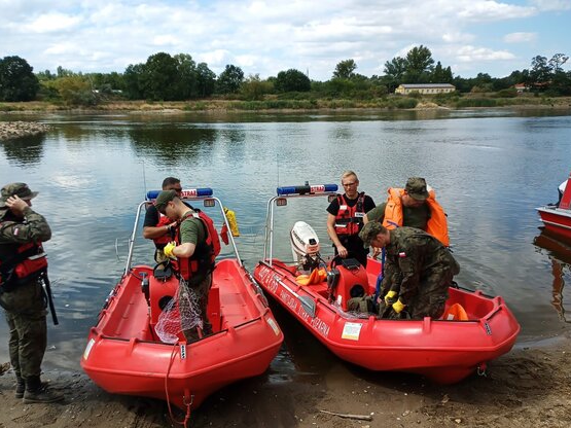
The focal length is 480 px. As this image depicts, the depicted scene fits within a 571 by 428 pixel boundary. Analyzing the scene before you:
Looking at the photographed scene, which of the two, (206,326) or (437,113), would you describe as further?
(437,113)

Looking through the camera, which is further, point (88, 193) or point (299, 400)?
point (88, 193)

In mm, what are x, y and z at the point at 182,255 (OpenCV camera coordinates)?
(-776, 314, 3642)

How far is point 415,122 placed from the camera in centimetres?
4294

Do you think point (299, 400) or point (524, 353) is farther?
point (524, 353)

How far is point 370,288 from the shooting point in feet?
20.1

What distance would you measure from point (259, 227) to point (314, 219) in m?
1.34

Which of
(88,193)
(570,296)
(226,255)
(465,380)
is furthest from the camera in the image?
(88,193)

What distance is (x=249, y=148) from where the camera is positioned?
25.4 metres

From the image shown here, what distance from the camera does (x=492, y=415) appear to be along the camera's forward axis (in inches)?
161

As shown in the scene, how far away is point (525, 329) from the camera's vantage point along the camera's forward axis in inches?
244

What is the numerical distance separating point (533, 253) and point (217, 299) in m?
7.24

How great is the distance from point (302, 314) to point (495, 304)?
202 centimetres

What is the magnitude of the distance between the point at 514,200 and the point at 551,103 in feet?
232

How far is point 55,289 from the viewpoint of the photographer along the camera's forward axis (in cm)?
760

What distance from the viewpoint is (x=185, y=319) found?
4268 mm

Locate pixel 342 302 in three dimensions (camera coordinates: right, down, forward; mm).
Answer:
(638, 1005, 5484)

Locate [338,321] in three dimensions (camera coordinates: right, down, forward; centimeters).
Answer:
(53, 107, 483)

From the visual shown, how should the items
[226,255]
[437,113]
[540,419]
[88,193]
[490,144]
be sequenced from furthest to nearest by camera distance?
[437,113]
[490,144]
[88,193]
[226,255]
[540,419]

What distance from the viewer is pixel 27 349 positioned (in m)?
4.22

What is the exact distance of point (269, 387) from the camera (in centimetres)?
476

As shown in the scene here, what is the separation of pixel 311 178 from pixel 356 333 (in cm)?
1245

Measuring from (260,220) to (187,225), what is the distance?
779 centimetres
